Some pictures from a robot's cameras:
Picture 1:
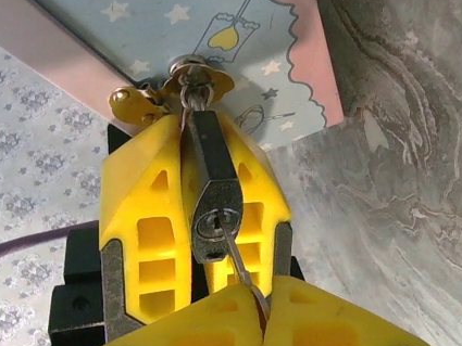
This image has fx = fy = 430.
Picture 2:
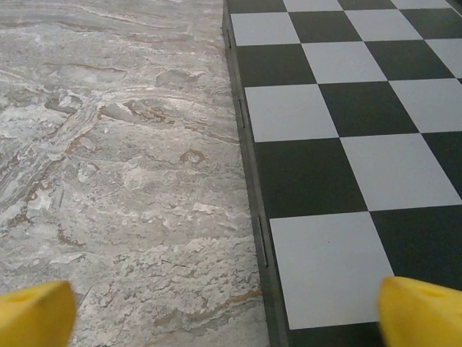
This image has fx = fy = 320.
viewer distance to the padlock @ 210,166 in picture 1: 99 millimetres.
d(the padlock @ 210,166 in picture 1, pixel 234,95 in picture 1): 43 millimetres.
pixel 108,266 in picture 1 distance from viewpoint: 119 millimetres.
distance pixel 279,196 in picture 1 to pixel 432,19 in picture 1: 63 millimetres.
